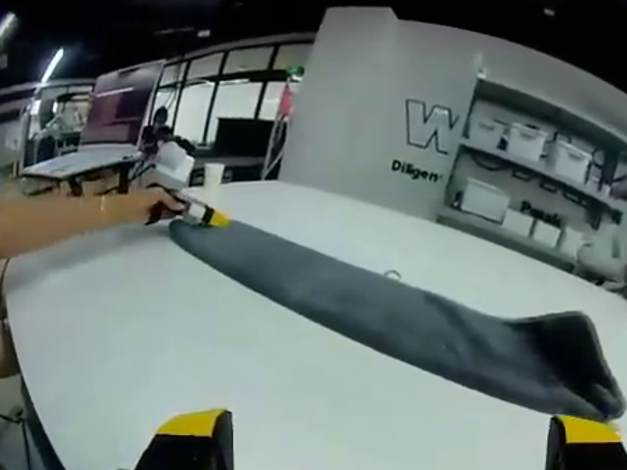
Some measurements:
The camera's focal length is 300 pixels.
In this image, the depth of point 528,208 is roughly 217.4 cm.
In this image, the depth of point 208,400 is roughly 19.1 cm.
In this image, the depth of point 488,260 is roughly 71.7 cm.
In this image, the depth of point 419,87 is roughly 248.4 cm.
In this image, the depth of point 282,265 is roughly 42.9 cm.
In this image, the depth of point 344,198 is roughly 118.9 cm.
